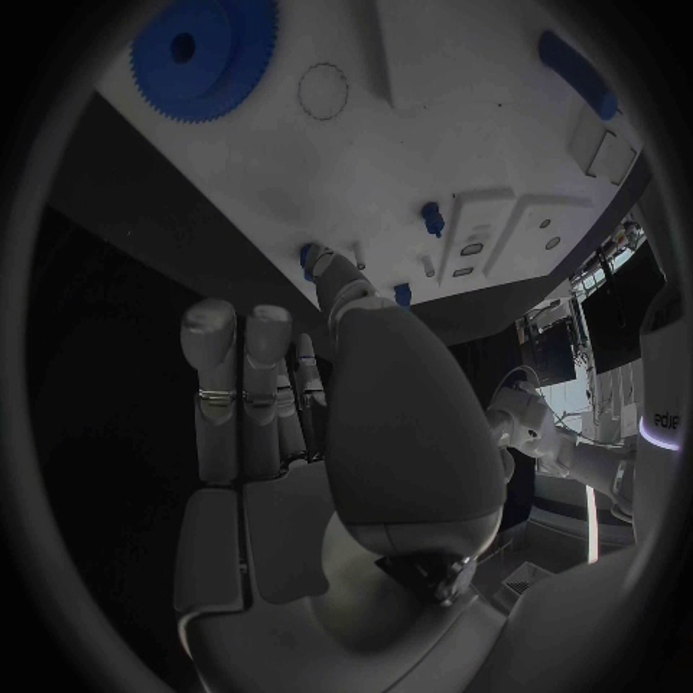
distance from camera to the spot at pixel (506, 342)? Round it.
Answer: 44 in.
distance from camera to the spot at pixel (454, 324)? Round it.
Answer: 16 in.
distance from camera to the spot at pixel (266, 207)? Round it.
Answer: 4 in.
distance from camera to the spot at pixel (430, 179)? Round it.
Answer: 4 in.
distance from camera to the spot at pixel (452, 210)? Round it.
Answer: 5 in.
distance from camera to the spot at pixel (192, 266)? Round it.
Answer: 6 in.
